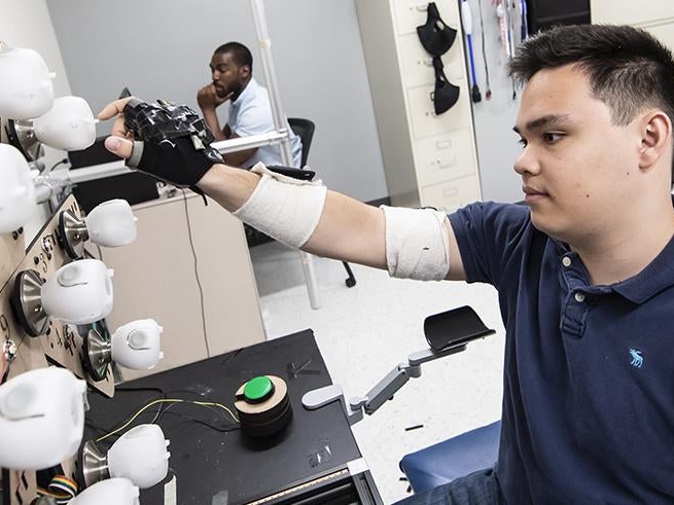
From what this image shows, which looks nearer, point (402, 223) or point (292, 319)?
point (402, 223)

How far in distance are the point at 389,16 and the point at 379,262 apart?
2.52m

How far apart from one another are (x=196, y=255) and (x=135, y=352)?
5.53ft

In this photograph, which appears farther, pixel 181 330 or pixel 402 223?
pixel 181 330

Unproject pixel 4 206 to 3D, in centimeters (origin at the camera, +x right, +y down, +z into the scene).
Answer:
(-26, -4, 51)

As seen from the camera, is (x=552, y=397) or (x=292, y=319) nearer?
(x=552, y=397)

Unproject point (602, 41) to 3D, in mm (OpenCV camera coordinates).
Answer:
(383, -305, 957)

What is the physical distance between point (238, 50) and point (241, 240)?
1.17 m

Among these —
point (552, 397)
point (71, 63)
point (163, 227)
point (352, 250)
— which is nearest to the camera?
point (552, 397)

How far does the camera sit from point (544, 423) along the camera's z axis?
3.31 ft

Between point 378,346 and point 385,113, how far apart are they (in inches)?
68.6

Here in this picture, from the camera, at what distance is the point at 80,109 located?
81cm

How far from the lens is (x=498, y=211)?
123cm

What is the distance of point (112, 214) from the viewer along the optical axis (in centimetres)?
91

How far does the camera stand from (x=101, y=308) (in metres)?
0.74

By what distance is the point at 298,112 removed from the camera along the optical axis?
4.03 metres

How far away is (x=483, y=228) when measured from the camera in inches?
49.0

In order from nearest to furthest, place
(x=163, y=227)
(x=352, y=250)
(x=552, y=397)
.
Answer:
(x=552, y=397) → (x=352, y=250) → (x=163, y=227)

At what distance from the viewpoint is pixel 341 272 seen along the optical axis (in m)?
3.50

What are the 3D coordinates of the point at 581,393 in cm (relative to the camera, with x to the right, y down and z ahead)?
(35, 20, 95)

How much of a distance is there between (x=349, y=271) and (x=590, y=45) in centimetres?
242

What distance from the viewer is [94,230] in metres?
0.91

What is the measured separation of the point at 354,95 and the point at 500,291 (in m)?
3.07
